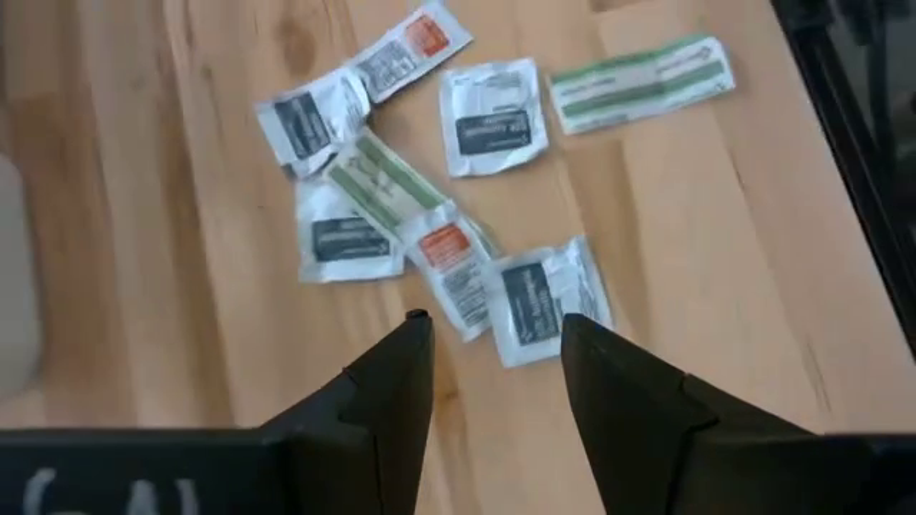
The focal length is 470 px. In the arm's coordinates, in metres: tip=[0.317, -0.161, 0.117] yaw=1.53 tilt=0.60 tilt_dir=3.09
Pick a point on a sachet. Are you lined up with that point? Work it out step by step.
Sachet: pixel (543, 302)
Going straight down, the gripper lands at: (482, 360)
Error right in the picture ≈ 0.028 m
Error up in the picture ≈ 0.027 m
Picture right, in the arm's axes = (cos(yaw), sin(yaw)) = (cos(1.53), sin(1.53)) = (0.041, 0.999)
Picture up, in the arm's axes = (-sin(yaw), cos(yaw)) = (-0.999, 0.041)
Move = error right * picture right + error up * picture up = 0.028 * (0.041, 0.999) + 0.027 * (-0.999, 0.041) = (-0.026, 0.029) m
Target = tip + move = (0.317, -0.161) + (-0.026, 0.029) = (0.291, -0.132) m
Distance to move = sqrt((-0.026)^2 + 0.029^2) = 0.039 m
Lined up (within 0.02 m)? 0.039 >= 0.02, so no
